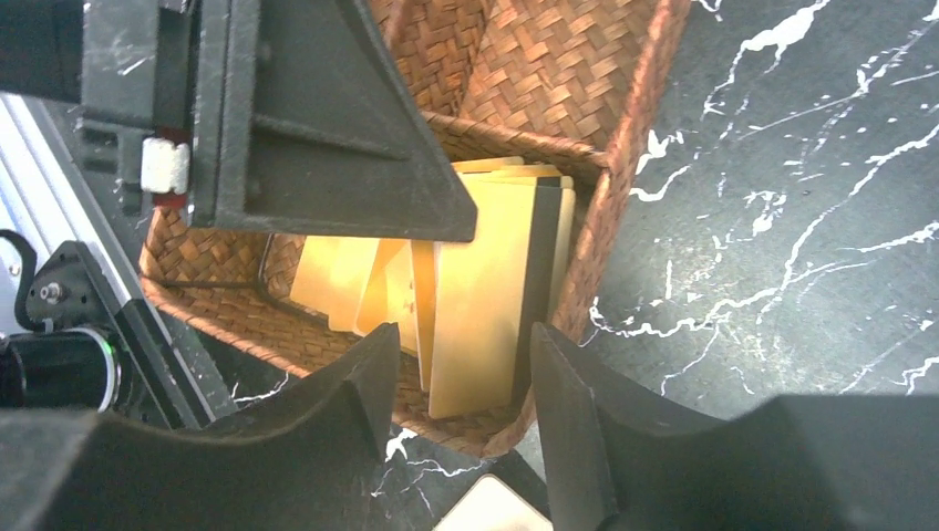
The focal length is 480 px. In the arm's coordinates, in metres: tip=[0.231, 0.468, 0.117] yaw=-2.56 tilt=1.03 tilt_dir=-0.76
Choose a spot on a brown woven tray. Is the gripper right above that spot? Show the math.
Brown woven tray: pixel (533, 72)
Going straight down, the gripper lands at: (465, 326)
Offset right in the picture ≈ 0.012 m
Offset up in the picture ≈ 0.127 m
Picture right, in the arm's axes = (cos(yaw), sin(yaw)) = (cos(-2.56), sin(-2.56)) = (-0.836, -0.549)
Picture up, in the arm's axes = (-sin(yaw), cos(yaw)) = (0.549, -0.836)
Move = offset right × picture right + offset up × picture up = 0.012 × (-0.836, -0.549) + 0.127 × (0.549, -0.836) = (0.060, -0.113) m
New position = tip + move = (0.231, 0.468) + (0.060, -0.113) = (0.291, 0.355) m
Distance to move = √(0.060² + (-0.113)²) = 0.128 m
Lined up (within 0.02 m)? 0.128 ≥ 0.02, so no
